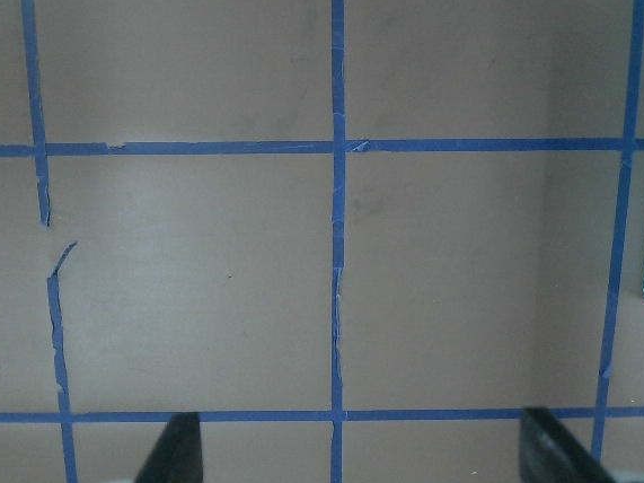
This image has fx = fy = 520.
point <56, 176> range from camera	433 mm.
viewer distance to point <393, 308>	458 mm.
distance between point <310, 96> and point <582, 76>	219 mm.
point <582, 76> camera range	419 mm.
